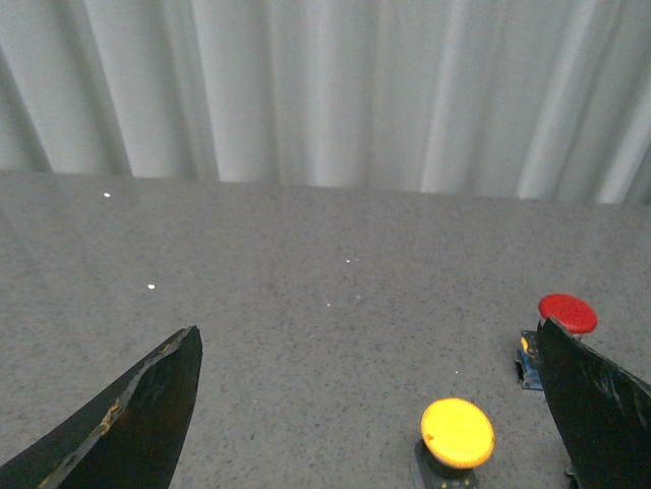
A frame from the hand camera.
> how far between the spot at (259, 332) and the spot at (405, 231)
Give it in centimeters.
23.0
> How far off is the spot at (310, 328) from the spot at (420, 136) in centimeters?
34.1
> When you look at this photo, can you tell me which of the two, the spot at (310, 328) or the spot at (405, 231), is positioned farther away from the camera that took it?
spot at (405, 231)
